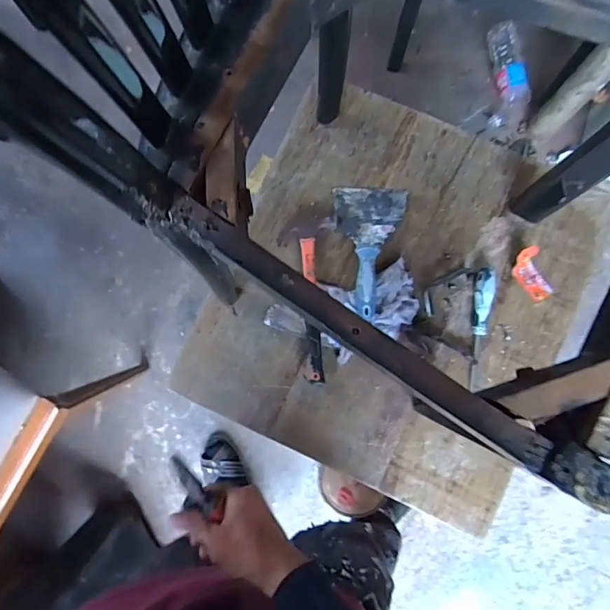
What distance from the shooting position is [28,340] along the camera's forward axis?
1.19 metres

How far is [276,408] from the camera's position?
2.407 feet

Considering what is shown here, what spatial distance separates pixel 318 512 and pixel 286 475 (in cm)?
12.0

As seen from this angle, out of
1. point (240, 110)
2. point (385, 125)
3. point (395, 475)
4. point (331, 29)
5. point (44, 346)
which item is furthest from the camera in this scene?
point (44, 346)

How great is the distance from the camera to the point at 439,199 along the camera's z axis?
2.569ft

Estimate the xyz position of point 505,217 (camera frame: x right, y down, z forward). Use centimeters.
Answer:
(33.2, -14.5, 77.5)

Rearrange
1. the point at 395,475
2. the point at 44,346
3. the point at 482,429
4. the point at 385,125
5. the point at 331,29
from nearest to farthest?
the point at 482,429 < the point at 331,29 < the point at 395,475 < the point at 385,125 < the point at 44,346

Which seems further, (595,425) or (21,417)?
(21,417)

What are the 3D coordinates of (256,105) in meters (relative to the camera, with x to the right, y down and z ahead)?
(-0.041, -0.167, 0.390)

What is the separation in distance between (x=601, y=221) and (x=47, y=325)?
126.3 centimetres

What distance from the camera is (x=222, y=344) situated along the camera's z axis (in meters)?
0.74

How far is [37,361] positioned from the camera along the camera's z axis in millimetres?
1180

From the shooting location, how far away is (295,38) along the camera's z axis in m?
0.40

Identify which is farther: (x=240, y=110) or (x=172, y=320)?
(x=172, y=320)

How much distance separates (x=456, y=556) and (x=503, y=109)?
1249mm

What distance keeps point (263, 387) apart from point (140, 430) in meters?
0.63

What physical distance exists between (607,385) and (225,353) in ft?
1.78

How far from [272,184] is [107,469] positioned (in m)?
0.89

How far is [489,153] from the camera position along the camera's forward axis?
0.79 m

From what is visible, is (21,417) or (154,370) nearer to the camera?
(21,417)

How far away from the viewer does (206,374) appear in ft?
2.43

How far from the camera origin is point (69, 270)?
1259 mm

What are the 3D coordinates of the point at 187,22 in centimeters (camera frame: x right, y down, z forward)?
(-8.8, -21.0, 34.6)
